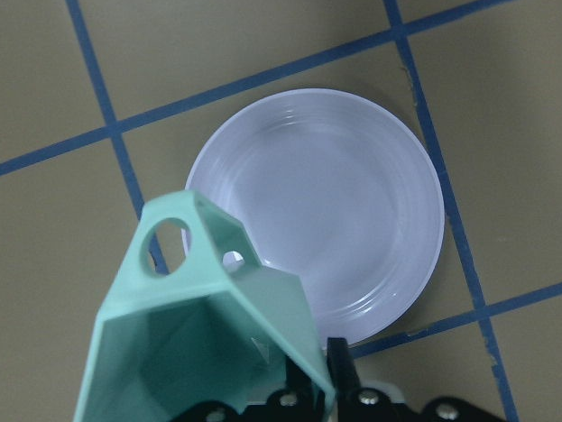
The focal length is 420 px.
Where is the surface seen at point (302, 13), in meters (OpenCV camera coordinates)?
(0.017, -0.155, 0.330)

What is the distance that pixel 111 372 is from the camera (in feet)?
0.461

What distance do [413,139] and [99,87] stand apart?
0.823 ft

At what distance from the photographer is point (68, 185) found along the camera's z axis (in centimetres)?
34.7

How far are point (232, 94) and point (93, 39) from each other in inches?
4.72

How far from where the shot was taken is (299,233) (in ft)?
1.117

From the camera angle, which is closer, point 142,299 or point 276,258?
point 142,299

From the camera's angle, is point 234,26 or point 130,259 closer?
point 130,259

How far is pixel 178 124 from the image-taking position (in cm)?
34.0

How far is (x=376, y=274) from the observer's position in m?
0.340

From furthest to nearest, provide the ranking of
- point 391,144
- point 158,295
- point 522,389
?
point 522,389 → point 391,144 → point 158,295

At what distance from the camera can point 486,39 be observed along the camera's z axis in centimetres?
32.7

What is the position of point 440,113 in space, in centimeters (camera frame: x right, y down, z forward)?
(12.7, -7.8, 33.3)

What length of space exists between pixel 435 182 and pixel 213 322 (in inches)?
7.59

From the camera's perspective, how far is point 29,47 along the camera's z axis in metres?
0.339

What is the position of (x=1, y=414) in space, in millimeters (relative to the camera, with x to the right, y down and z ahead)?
(-247, 180, 367)

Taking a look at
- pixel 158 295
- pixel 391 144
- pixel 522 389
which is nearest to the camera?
pixel 158 295

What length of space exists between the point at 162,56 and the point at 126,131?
67 millimetres

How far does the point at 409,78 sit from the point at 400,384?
254 millimetres

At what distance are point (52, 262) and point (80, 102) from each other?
13.6 centimetres

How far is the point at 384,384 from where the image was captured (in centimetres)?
35.0

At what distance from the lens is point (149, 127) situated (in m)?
0.341

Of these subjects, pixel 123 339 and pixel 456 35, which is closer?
pixel 123 339
